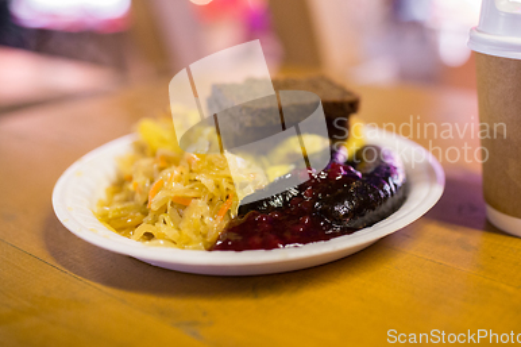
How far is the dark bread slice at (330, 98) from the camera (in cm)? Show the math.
Edge pixels: (276, 78), (343, 140)
Real size ≈ 6.2 cm
Size in pixels = √((343 - 276)² + (140 - 78)²) = 91 px
Focal length ≈ 580 px
Depth = focal length × real size / size in pixels = 580 × 6.2 / 91 = 39.5 cm
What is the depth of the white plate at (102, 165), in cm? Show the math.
Edge pixels: (52, 207), (443, 192)
Real size ≈ 20.4 cm
Size in pixels = √((443 - 52)² + (207 - 192)²) = 391 px
Depth = focal length × real size / size in pixels = 580 × 20.4 / 391 = 30.3 cm
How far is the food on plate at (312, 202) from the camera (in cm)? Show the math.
Edge pixels: (214, 250), (397, 157)
Real size ≈ 11.5 cm
Size in pixels = √((397 - 214)² + (250 - 157)²) = 205 px
Depth = focal length × real size / size in pixels = 580 × 11.5 / 205 = 32.5 cm
